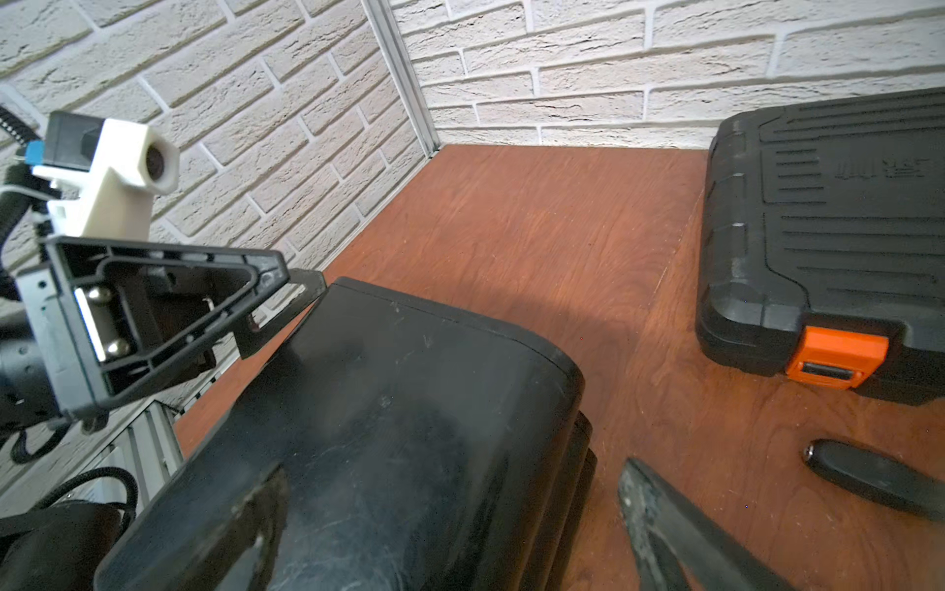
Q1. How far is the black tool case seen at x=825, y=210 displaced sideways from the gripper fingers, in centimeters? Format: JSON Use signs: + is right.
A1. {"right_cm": 28.3}

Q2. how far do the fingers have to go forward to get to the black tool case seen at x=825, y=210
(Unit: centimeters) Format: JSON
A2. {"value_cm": 19.3}

